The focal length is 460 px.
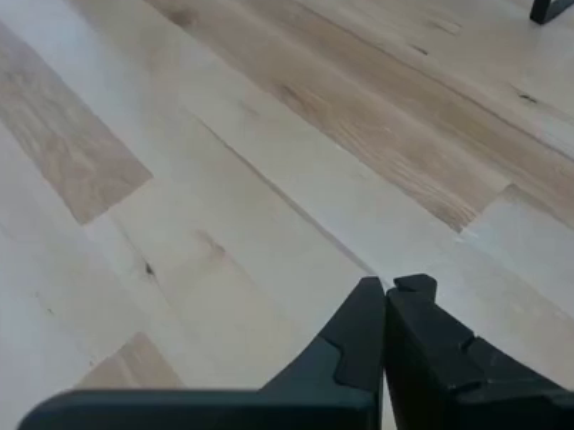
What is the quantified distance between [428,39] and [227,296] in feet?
0.70

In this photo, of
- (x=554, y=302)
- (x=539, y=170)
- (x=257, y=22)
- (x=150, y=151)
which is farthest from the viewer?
(x=257, y=22)

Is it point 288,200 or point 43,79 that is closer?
point 288,200

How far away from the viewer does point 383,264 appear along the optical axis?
0.715 ft

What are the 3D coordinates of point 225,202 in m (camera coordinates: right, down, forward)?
(-0.032, -0.006, 0.254)

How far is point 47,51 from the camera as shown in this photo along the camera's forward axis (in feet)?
1.17

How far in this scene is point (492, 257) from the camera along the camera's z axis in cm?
21.0

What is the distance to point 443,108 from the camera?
0.27m

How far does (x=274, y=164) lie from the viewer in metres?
0.26

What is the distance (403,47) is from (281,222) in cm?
15.3

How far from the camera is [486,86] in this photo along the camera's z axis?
27.0 cm

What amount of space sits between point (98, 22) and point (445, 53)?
26.1cm

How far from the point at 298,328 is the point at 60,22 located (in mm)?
319

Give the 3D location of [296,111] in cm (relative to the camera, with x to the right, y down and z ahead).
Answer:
(0.7, -6.3, 28.3)

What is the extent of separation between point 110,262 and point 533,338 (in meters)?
0.20

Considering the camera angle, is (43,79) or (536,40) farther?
(43,79)

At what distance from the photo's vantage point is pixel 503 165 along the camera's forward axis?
0.24 metres

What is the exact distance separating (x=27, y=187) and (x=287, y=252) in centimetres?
16.2

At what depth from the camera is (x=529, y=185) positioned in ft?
0.75

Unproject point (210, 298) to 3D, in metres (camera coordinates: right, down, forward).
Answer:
(-0.036, 0.039, 0.224)

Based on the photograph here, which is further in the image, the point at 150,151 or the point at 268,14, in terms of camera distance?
the point at 268,14

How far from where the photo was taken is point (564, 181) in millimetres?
225

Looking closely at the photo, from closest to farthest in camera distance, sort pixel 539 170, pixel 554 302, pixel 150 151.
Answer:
pixel 554 302, pixel 539 170, pixel 150 151
